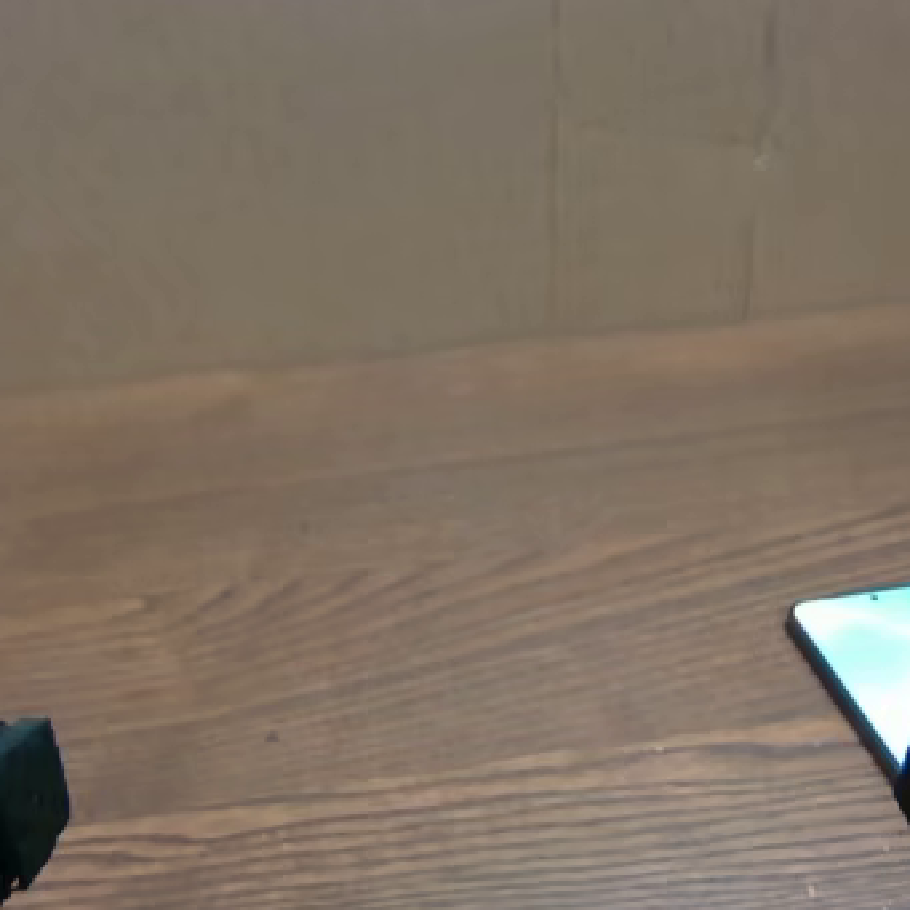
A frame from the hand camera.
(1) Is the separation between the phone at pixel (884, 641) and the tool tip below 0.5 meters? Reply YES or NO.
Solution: YES
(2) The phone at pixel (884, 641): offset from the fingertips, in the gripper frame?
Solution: right by 0.166 meters, down by 0.138 meters, forward by 0.199 meters
